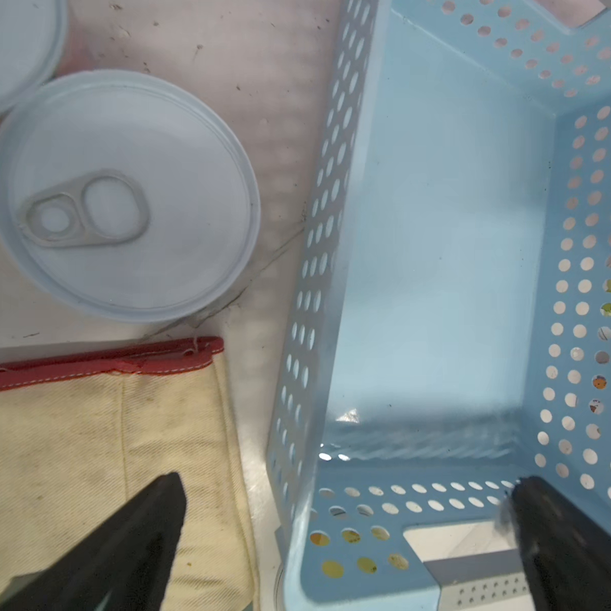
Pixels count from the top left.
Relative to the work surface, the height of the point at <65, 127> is 6 cm.
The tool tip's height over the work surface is 10 cm.
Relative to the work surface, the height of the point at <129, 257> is 6 cm.
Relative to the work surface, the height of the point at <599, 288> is 4 cm.
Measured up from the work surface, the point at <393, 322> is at 0 cm.
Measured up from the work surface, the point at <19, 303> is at 0 cm.
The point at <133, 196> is 6 cm above the work surface.
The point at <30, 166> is 6 cm above the work surface.
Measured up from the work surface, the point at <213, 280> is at 6 cm.
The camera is 19 cm above the work surface.
